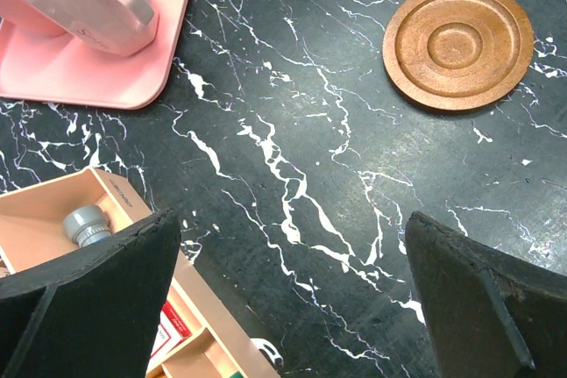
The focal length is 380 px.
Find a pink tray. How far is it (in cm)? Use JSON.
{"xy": [47, 70], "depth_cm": 39.1}
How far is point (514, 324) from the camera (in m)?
0.08
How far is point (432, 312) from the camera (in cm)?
12.0
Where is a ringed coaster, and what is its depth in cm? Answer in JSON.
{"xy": [457, 48], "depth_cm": 29.2}
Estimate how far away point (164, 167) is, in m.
0.34
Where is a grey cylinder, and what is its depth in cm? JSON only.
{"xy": [86, 222], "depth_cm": 30.8}
